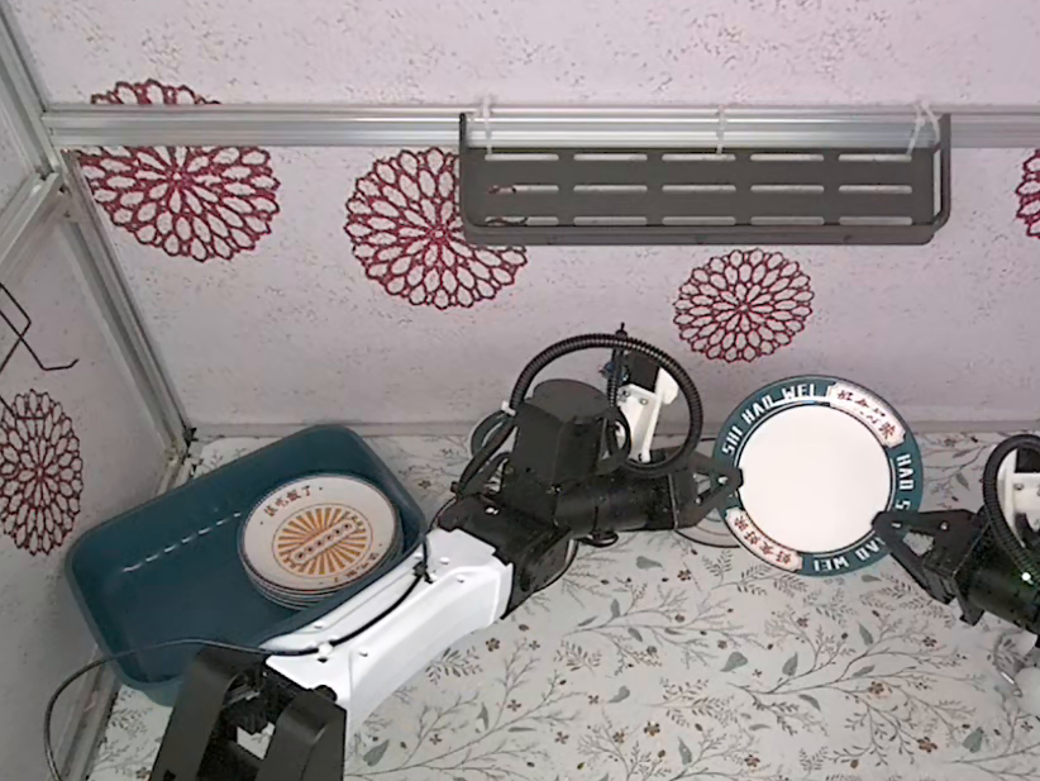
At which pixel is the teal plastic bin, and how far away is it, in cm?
(233, 557), 105.2 cm
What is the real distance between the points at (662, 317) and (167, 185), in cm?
57.9
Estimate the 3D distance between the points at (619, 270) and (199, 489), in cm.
55.2
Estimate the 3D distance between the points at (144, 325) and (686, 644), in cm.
75.7
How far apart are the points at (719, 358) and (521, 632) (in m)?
0.45
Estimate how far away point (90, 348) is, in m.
1.10
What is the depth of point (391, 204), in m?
1.04
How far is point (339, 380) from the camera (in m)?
1.21
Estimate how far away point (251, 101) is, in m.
0.95
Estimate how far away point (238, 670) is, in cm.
50.2
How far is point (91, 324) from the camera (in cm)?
110.3
